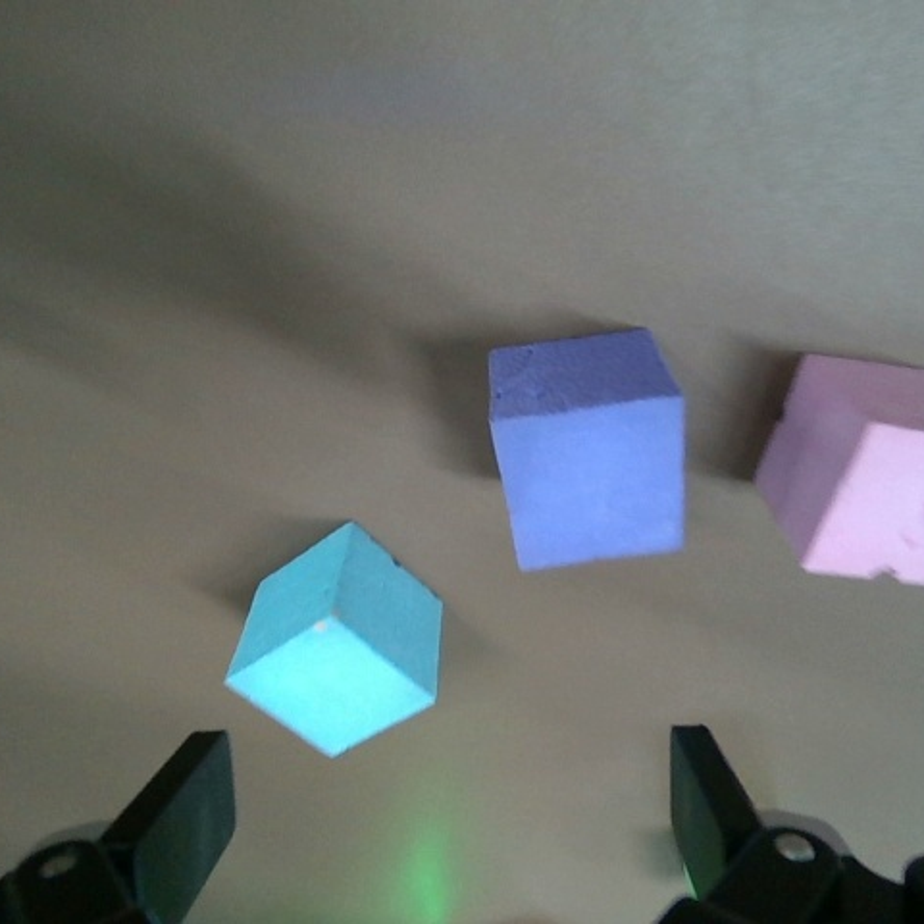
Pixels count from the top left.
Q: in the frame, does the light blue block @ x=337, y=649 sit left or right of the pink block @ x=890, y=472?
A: left
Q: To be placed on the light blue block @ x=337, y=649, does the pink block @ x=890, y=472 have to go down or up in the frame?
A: down
